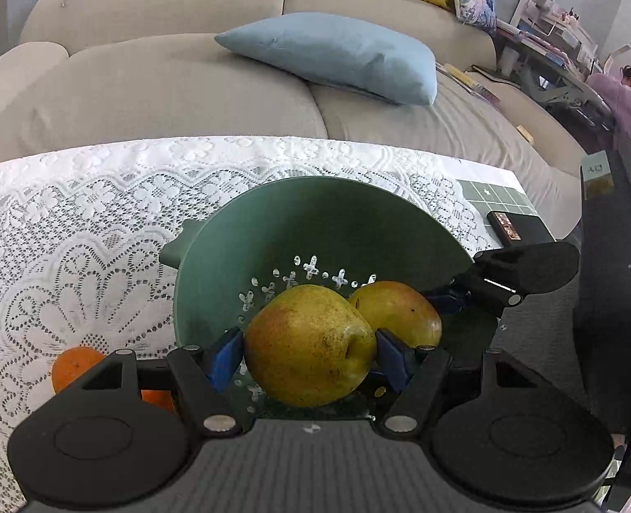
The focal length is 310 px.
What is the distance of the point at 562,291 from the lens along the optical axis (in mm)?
114

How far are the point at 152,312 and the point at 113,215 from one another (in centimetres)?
12.3

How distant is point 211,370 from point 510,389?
0.308ft

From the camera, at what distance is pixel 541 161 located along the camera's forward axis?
2.270 feet

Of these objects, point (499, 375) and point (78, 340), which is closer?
point (499, 375)

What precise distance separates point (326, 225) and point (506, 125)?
0.826 metres

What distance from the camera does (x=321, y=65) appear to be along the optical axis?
512 millimetres

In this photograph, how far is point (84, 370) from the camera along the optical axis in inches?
5.54

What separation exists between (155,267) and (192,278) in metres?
0.105

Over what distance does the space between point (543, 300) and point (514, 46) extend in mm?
1586

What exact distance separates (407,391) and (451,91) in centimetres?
89.2

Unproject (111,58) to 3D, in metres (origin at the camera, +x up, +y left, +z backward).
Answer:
(0.478, 0.485, -0.501)

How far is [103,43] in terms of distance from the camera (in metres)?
0.652

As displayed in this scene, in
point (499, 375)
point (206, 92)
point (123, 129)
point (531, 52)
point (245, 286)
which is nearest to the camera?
point (499, 375)

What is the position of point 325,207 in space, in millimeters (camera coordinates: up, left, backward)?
(37, -7, -233)

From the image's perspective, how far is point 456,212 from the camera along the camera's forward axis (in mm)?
382

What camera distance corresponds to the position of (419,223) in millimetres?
226

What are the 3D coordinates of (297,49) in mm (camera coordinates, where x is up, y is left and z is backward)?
(396, 32, -494)

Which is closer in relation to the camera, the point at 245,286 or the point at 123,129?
the point at 245,286

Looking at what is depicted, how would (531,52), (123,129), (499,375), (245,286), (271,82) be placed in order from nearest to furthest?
1. (499,375)
2. (245,286)
3. (123,129)
4. (271,82)
5. (531,52)

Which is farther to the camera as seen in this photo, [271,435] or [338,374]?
[338,374]

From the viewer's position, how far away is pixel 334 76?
1.732 ft

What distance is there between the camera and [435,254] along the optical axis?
22.4 centimetres
